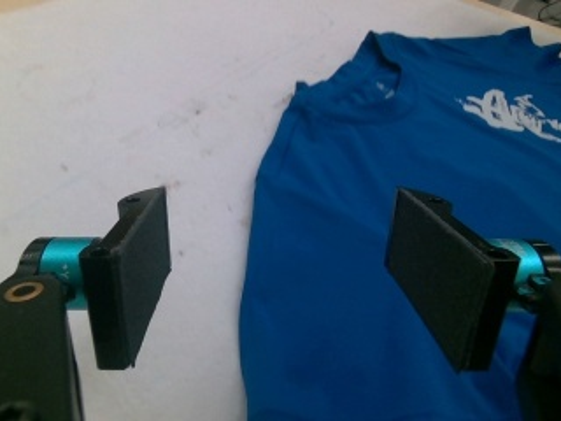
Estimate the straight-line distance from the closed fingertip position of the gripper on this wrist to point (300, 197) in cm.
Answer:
10.8

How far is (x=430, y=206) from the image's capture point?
0.323 ft

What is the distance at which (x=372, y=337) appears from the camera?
0.571 ft

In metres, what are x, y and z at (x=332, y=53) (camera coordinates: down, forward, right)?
(-0.143, 0.352, 0.046)

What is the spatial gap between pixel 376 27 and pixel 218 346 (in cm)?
37.5

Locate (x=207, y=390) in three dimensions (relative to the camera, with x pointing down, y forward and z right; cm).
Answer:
(7.0, 14.6, -2.9)

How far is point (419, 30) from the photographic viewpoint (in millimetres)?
420

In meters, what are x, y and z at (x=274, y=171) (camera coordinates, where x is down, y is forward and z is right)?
(-0.024, 0.228, -0.004)

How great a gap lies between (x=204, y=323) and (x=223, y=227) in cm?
5.4

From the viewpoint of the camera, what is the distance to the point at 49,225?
17.9 centimetres

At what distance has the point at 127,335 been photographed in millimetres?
74

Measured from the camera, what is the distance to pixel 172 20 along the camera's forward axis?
1.124ft

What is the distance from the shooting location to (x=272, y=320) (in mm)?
170

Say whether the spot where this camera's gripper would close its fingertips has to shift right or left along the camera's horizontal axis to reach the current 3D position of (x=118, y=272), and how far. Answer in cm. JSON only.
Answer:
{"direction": "left", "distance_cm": 3.1}

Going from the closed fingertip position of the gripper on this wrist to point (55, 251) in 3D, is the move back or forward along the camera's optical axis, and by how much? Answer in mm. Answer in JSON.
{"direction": "back", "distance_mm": 36}

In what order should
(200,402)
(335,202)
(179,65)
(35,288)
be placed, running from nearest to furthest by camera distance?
(35,288) → (200,402) → (335,202) → (179,65)

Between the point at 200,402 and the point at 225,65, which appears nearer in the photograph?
the point at 200,402

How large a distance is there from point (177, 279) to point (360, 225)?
0.102 m

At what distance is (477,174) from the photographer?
0.871ft

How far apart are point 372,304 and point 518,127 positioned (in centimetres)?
22.4

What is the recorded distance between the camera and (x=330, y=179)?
23.6cm

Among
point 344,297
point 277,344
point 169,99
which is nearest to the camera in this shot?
point 277,344

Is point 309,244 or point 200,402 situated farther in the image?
point 309,244

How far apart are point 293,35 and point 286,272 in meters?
0.263

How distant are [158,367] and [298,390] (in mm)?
57

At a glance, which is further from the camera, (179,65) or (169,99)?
(179,65)

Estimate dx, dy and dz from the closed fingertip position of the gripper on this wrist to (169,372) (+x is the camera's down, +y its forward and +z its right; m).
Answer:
(0.062, 0.035, -0.044)
